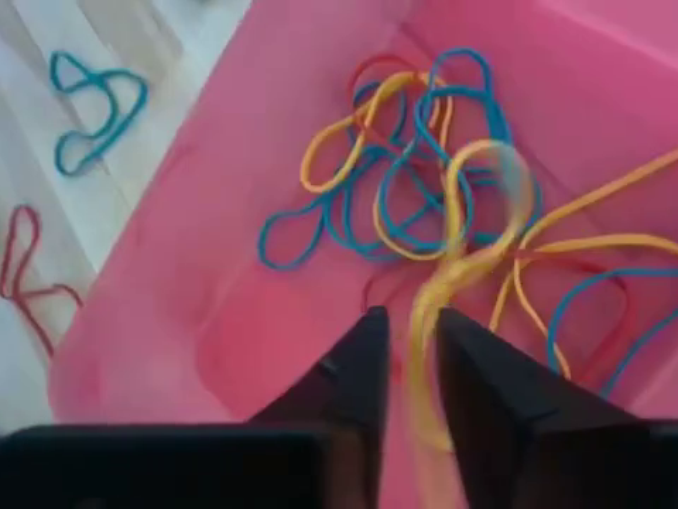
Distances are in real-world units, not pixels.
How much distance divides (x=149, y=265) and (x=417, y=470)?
0.182 metres

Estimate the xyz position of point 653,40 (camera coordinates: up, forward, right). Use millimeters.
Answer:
(77, 155, 113)

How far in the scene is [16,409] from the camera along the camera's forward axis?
320 millimetres

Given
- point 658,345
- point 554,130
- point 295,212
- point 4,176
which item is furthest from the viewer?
point 4,176

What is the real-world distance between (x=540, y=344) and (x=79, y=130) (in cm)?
30.0

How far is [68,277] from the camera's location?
0.302 m

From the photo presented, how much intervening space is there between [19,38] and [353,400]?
404mm

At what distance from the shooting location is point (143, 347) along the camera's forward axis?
26.2 centimetres

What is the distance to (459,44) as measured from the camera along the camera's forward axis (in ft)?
0.622

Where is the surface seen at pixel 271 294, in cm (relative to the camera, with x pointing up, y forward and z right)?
(-2.0, 22.8, -3.2)

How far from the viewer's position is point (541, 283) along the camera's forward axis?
0.169 meters

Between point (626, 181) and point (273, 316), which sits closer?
point (626, 181)

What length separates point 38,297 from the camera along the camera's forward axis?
31.6 centimetres

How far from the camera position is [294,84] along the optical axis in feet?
0.752

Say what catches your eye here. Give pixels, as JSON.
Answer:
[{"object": "yellow rubber band", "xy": [456, 248]}]

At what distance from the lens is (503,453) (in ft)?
0.216

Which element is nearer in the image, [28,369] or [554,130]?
[554,130]

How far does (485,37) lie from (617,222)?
9.2 centimetres
